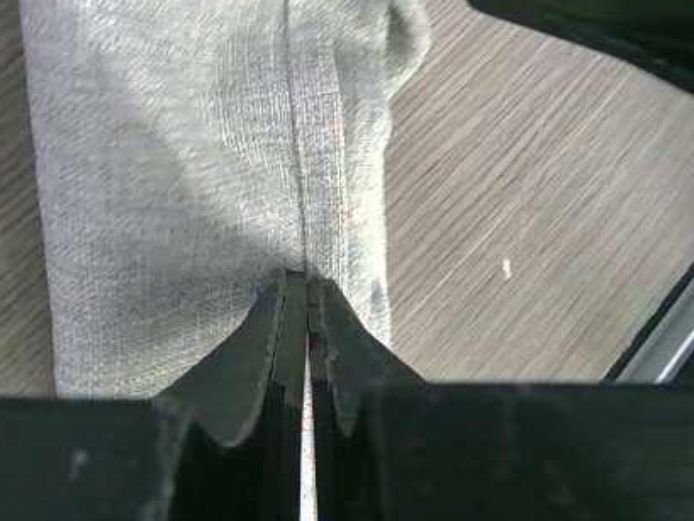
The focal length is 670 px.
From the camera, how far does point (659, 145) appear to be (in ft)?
0.90

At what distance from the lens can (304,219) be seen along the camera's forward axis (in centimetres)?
14.5

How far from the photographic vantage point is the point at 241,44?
0.13 metres

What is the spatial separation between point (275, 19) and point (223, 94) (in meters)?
0.02

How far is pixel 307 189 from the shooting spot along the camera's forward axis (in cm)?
14.3

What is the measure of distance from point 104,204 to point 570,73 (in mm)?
167

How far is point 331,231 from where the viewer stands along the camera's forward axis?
0.484ft

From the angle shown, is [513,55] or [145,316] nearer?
[145,316]

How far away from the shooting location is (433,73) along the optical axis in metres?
0.19

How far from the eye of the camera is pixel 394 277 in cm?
20.3

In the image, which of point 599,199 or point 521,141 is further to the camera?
point 599,199

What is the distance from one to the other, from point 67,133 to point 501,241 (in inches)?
6.01

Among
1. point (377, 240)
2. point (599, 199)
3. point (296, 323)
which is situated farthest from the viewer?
point (599, 199)

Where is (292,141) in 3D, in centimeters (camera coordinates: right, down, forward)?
(-1.2, -2.5, 14.0)

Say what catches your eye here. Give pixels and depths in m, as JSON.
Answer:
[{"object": "cloth", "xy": [197, 50], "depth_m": 0.127}]

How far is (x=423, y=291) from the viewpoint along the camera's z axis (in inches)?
8.37

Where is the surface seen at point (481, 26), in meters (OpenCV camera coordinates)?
(0.040, -0.069, 0.194)

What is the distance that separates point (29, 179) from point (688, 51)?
0.12 m
